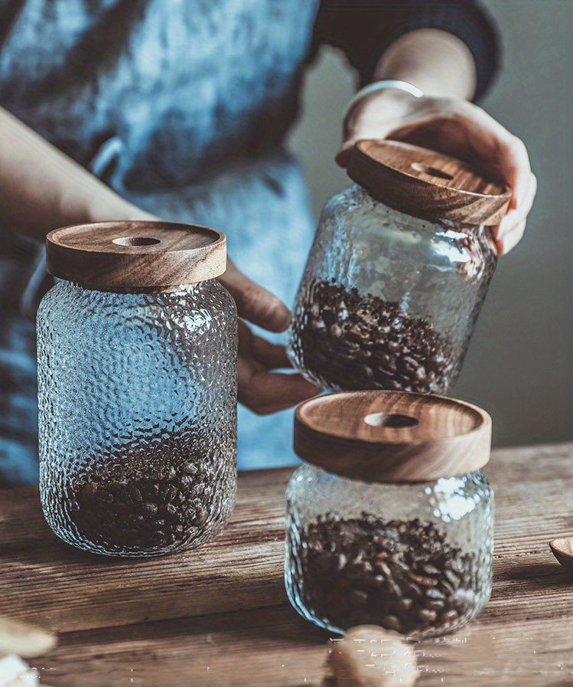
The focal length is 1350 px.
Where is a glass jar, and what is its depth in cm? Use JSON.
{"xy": [138, 387], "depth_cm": 70.5}
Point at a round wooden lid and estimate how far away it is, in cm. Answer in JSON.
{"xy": [392, 435], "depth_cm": 61.0}
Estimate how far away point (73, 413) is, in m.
0.701
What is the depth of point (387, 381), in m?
0.766
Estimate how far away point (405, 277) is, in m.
0.772
